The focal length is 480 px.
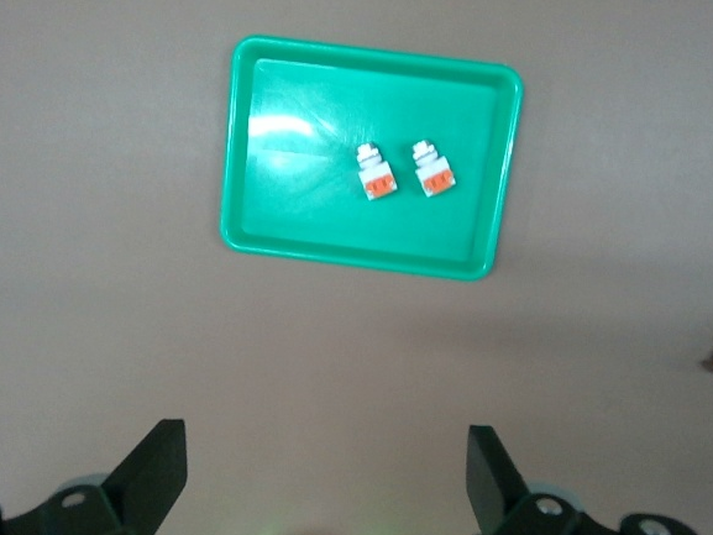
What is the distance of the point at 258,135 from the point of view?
0.589 m

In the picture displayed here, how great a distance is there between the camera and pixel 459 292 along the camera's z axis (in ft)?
2.026

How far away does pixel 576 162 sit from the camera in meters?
0.584

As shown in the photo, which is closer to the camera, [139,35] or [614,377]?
[139,35]

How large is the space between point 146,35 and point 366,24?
0.263 m

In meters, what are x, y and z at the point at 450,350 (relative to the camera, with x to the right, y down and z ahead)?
(0.124, 0.110, 0.632)

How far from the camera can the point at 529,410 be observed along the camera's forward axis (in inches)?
25.38

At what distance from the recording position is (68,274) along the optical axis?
626 mm

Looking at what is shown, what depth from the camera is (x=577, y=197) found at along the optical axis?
0.592m

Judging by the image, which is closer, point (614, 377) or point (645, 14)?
point (645, 14)

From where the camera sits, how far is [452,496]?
2.202 ft

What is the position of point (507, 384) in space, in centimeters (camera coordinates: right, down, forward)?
(20.2, 15.8, 63.9)

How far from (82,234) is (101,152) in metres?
0.109

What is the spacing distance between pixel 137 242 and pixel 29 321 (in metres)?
0.192

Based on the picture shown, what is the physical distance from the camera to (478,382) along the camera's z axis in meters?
0.639

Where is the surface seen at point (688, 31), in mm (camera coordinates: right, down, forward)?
(386, -274, 554)

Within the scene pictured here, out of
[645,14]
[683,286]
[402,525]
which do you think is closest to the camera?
[645,14]

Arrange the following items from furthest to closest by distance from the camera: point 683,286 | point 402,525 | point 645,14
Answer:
point 402,525
point 683,286
point 645,14

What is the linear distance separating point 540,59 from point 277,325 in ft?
1.510

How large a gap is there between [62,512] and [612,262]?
64.0cm

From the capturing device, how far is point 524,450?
0.655 metres

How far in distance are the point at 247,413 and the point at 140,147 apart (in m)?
0.375
